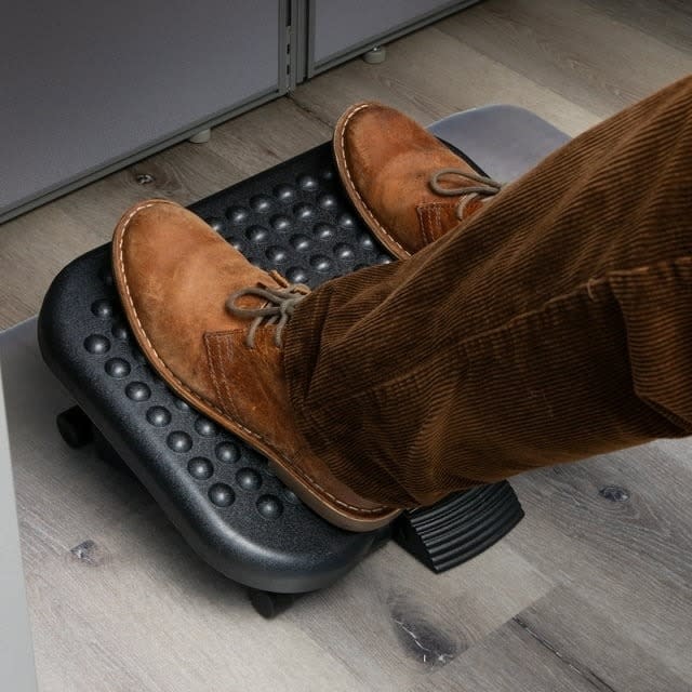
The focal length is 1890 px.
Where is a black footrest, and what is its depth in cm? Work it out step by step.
Pixel: (210, 454)
Edges: (106, 247), (330, 581)
Size in the image = sqrt((330 - 106)^2 + (581 - 247)^2) = 402 px
Physical size ≈ 28.2 cm
Distance = focal length * physical size / size in the image = 1890 * 28.2 / 402 = 132.6 cm
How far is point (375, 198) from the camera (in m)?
1.455
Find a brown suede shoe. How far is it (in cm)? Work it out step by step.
Pixel: (223, 343)
Edges: (132, 210), (353, 528)
Size in the image = sqrt((353 - 132)^2 + (528 - 210)^2) = 387 px
Physical size ≈ 26.8 cm
Distance = focal length * physical size / size in the image = 1890 * 26.8 / 387 = 130.9 cm
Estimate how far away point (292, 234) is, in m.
1.454
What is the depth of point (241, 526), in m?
1.273
